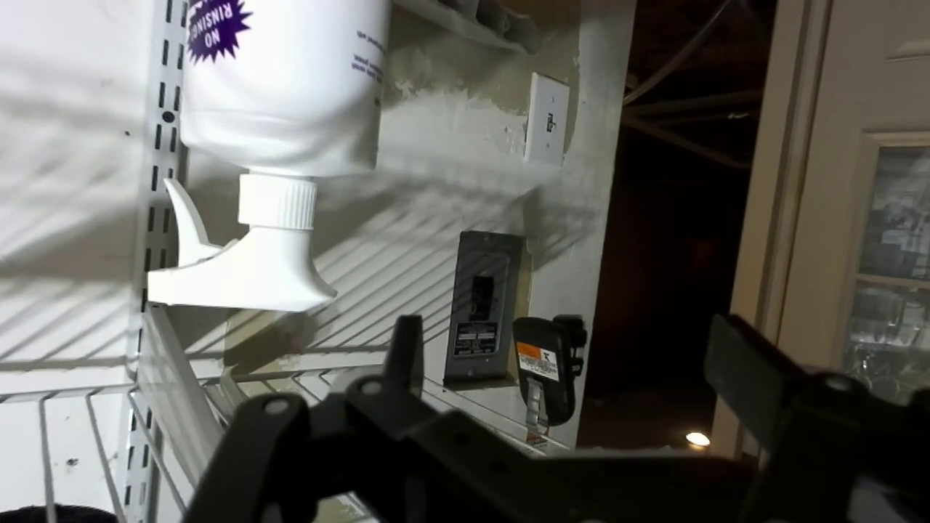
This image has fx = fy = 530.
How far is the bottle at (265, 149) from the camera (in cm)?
20.7
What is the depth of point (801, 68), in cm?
130.6
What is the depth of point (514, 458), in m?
0.086
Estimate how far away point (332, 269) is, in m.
0.524
